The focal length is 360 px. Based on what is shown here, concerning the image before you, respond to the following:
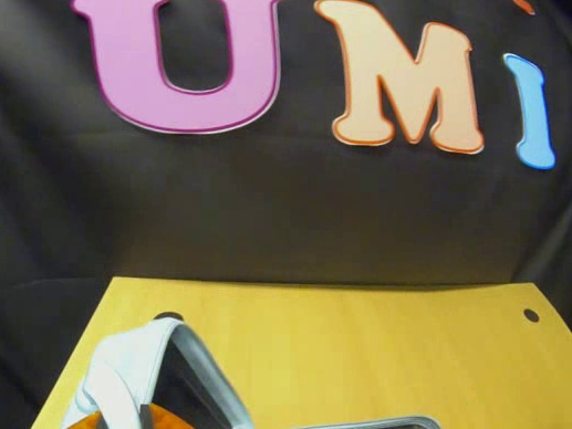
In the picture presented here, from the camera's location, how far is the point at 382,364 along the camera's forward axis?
1.323ft

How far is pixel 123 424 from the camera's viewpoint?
96 millimetres

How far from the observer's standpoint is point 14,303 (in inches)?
18.27

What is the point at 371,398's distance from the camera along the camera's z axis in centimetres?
35.0

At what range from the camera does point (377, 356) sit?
415 millimetres

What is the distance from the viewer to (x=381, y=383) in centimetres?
37.3

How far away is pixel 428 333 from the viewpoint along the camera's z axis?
0.467 meters

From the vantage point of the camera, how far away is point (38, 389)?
51.2 centimetres

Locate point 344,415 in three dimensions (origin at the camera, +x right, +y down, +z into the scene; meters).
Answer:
(0.086, 0.228, 0.324)

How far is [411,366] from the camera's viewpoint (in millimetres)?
403
